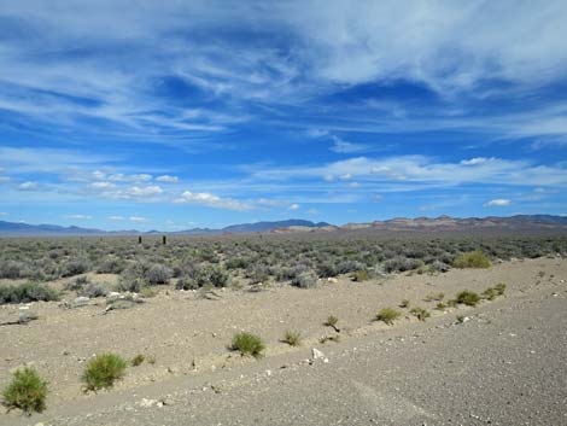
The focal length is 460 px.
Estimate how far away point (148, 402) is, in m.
7.227
